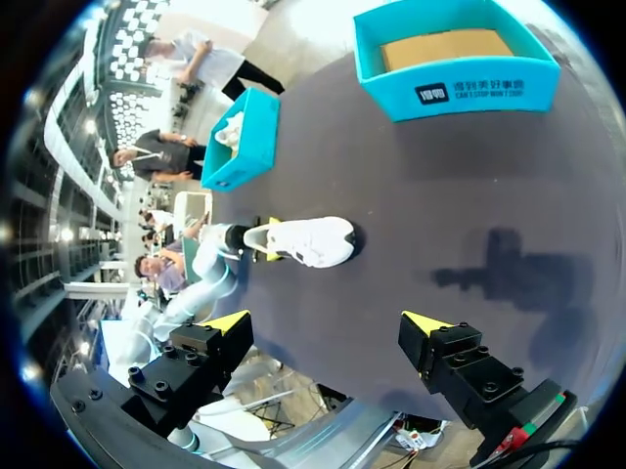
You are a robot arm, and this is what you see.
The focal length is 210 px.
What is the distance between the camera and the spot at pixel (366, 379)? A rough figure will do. 0.40 meters
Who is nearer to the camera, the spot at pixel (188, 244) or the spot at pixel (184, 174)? the spot at pixel (188, 244)
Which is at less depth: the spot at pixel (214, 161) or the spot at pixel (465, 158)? the spot at pixel (465, 158)
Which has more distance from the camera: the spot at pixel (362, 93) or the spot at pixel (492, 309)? the spot at pixel (362, 93)
